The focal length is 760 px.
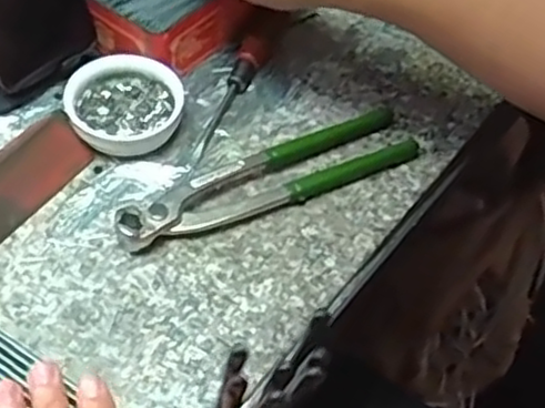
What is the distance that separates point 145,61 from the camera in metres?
0.503

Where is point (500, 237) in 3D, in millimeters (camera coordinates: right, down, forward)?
(299, 45, 1000)

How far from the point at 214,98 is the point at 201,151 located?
0.051 m

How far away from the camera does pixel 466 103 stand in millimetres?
547

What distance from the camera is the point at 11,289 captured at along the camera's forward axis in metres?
0.419

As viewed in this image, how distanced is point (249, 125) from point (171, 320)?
0.521 ft

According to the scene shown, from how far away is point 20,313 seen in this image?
0.411 m

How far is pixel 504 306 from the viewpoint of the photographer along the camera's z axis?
102.7 centimetres

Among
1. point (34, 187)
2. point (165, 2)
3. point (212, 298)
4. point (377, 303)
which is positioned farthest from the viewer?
point (377, 303)

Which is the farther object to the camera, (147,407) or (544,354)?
(544,354)

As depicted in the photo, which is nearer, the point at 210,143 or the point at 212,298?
the point at 212,298

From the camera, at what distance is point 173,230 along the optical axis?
0.445 m

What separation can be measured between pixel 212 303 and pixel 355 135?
0.532ft

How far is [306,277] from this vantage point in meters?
0.443

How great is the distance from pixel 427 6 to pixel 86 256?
0.782 ft

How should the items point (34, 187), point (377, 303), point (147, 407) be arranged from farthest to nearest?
point (377, 303)
point (34, 187)
point (147, 407)

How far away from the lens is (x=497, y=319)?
1027 millimetres

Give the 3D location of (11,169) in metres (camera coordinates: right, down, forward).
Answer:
(-0.161, -0.021, 0.468)

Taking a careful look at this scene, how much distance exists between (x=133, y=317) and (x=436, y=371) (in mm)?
695

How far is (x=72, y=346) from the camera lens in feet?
1.316

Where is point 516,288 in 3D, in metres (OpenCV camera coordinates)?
(0.330, 0.115, 1.026)

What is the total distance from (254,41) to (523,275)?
0.637 metres

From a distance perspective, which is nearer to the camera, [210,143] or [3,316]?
[3,316]
